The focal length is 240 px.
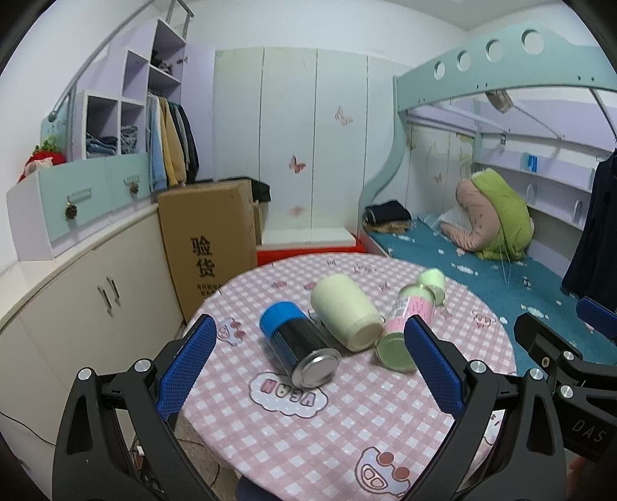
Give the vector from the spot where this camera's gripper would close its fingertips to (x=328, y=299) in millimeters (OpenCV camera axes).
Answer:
(29, 34, 203)

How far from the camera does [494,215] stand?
3.825 feet

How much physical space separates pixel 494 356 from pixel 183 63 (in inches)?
84.85

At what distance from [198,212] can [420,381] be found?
1069 mm

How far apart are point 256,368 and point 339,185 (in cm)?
165.3

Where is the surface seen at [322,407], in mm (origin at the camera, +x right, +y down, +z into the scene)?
(16, 179, 231)

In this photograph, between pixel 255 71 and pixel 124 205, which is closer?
pixel 124 205

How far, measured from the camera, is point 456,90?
2.742 ft

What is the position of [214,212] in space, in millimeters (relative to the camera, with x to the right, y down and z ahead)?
(-432, -175, 1026)

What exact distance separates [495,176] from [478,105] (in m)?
0.896

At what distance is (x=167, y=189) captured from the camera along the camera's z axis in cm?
113.5

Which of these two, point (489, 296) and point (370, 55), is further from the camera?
point (370, 55)

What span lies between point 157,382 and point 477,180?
185.6cm

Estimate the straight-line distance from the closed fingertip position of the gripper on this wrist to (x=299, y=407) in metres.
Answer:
0.176

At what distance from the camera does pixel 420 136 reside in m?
1.644

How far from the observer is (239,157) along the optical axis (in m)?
1.603

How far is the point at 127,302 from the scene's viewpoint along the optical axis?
0.733 metres

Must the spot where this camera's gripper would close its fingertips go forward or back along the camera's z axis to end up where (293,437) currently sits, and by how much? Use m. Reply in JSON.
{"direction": "forward", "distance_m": 0.061}

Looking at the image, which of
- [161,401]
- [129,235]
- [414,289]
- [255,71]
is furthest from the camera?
[255,71]

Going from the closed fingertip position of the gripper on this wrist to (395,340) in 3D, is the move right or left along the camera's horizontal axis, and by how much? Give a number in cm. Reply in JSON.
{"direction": "right", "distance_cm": 10.5}

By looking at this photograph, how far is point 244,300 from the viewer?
0.437 meters

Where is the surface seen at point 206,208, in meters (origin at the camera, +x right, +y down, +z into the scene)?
(-0.469, -0.196, 1.012)

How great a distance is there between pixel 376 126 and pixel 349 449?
1902mm

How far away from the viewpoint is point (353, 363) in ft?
0.968

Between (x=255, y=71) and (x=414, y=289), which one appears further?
(x=255, y=71)

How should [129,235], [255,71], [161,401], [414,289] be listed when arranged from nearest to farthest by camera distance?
[161,401] < [414,289] < [129,235] < [255,71]

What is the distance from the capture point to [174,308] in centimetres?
115.7
